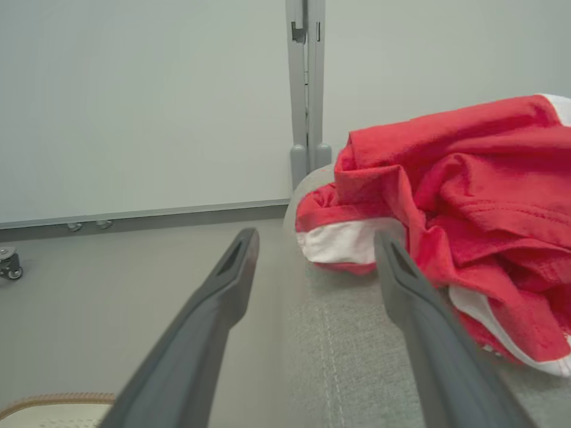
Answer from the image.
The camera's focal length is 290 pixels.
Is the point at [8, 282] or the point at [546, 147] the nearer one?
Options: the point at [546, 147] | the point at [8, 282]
the point at [546, 147]
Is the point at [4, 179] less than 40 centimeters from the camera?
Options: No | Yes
No
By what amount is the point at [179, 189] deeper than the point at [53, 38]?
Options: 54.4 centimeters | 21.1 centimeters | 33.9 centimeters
21.1 centimeters
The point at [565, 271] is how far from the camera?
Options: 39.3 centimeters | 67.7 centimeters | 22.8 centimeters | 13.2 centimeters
13.2 centimeters
